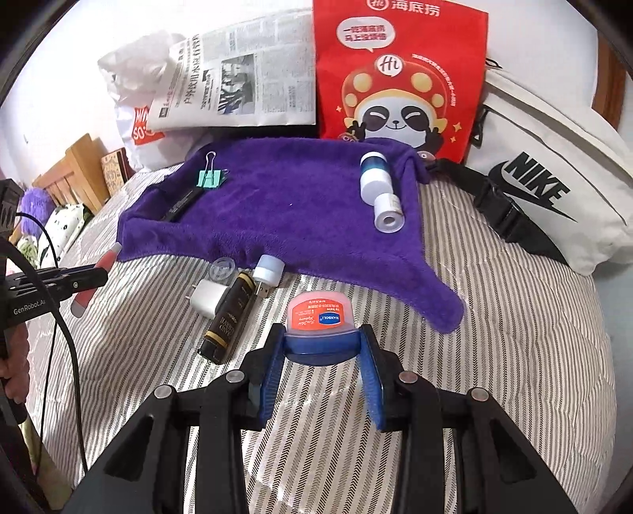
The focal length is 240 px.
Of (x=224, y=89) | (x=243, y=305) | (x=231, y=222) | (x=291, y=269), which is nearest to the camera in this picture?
(x=243, y=305)

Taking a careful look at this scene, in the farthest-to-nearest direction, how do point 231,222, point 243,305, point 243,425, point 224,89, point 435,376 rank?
point 224,89 → point 231,222 → point 243,305 → point 435,376 → point 243,425

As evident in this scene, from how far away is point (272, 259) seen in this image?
0.200m

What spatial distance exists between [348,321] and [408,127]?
0.300 meters

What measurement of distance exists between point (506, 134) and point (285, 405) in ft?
1.263

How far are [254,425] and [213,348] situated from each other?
11.2 cm

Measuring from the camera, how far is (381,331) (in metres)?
0.180

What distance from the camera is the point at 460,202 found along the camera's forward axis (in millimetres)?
280

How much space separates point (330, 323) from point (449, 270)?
15.9 centimetres

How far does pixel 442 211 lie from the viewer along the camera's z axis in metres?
0.267

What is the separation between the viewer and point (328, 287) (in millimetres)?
207

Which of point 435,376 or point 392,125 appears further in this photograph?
point 392,125

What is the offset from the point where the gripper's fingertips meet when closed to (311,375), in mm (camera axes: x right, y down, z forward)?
(-9, 40, 34)

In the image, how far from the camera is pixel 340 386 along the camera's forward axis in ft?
0.513

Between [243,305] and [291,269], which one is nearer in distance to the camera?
[243,305]

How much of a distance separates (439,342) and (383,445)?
9.0cm

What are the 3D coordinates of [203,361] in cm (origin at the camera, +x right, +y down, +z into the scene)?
(-9.4, 7.4, 16.9)

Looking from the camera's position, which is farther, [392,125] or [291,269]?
[392,125]

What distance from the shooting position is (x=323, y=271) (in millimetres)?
203

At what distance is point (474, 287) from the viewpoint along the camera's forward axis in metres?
0.198

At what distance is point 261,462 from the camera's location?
0.399 ft

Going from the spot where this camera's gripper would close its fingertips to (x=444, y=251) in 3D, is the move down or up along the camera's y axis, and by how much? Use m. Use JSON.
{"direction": "up", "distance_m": 0.054}

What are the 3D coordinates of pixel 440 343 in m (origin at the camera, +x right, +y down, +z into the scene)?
(0.094, 0.059, 0.169)

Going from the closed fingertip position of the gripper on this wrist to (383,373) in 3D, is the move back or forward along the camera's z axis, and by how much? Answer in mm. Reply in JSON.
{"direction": "back", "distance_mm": 48}

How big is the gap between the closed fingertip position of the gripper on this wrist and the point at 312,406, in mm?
61

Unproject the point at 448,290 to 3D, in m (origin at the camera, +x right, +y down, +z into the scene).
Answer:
(0.097, 0.017, 0.168)

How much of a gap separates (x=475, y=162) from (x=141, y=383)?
18.80 inches
